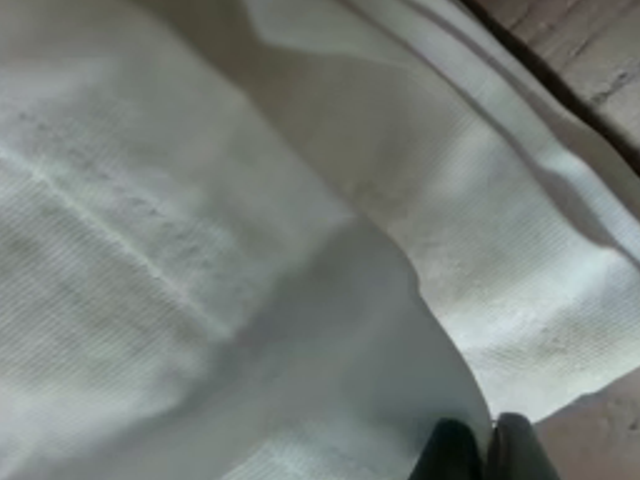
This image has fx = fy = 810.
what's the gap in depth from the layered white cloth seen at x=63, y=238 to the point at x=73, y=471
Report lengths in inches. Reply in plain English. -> Close to 1.1 inches.
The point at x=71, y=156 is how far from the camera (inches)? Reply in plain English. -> About 4.4 inches.
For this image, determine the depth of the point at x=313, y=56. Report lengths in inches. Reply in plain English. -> 4.2 inches.
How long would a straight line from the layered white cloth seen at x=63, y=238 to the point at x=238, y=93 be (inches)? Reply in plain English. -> Roughly 1.2 inches in a straight line.
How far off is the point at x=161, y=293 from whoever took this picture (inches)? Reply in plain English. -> It's about 4.8 inches away.
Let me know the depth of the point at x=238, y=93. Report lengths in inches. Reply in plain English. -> I'd say 4.3 inches.
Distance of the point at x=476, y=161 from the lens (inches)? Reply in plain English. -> That's 4.4 inches.
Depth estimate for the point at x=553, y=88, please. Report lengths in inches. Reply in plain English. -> Around 4.3 inches.
